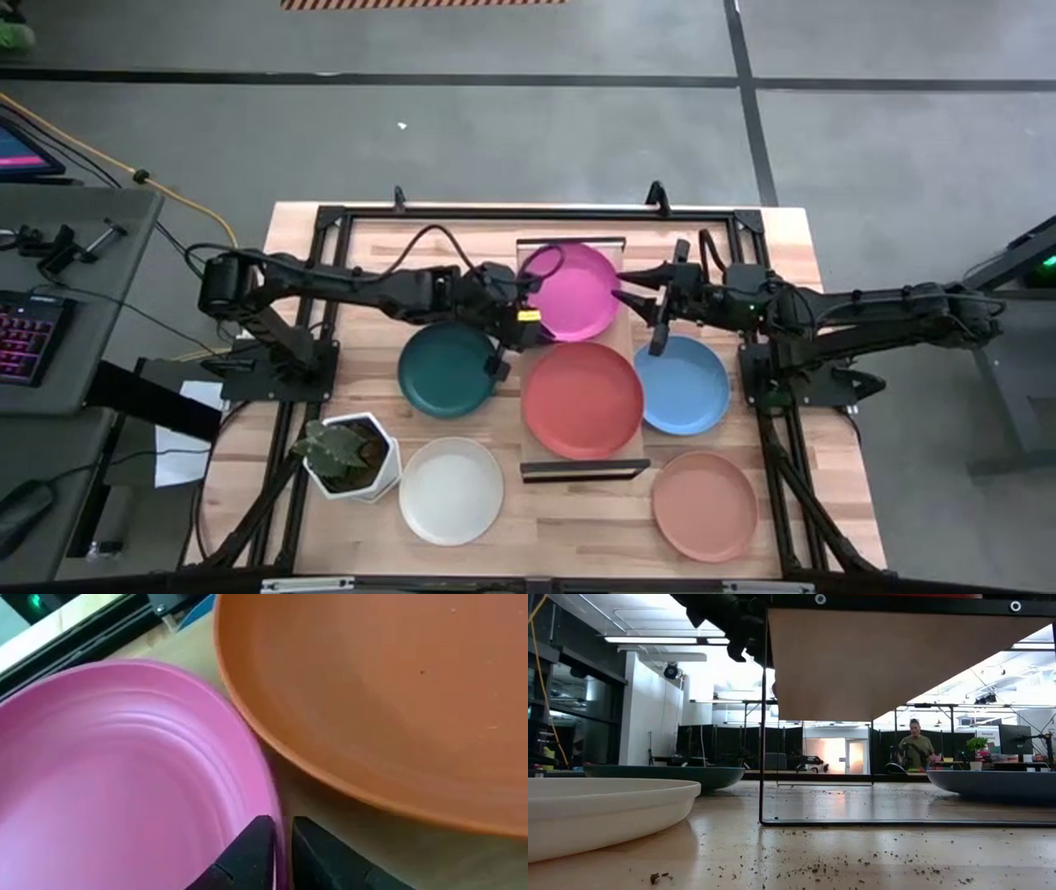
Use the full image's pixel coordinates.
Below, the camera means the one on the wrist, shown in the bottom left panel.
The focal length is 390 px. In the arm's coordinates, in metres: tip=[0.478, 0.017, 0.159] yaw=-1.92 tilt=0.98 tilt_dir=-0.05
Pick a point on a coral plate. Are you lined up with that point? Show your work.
Coral plate: pixel (440, 680)
Going straight down, the gripper lands at: (303, 851)
Offset right in the picture: about 0.053 m
Offset up in the picture: about 0.052 m
Picture right, in the arm's axes = (cos(yaw), sin(yaw)) = (cos(-1.92), sin(-1.92)) = (-0.342, -0.940)
Picture up, in the arm's axes = (-sin(yaw), cos(yaw)) = (0.940, -0.342)
Move = offset right * picture right + offset up * picture up = 0.053 * (-0.342, -0.940) + 0.052 * (0.940, -0.342) = (0.031, -0.068) m
New position = tip + move = (0.478, 0.017) + (0.031, -0.068) = (0.509, -0.051) m
Length of the move = sqrt(0.031^2 + (-0.068)^2) = 0.075 m
Lined up (within 0.02 m)? 0.075 >= 0.02, so no
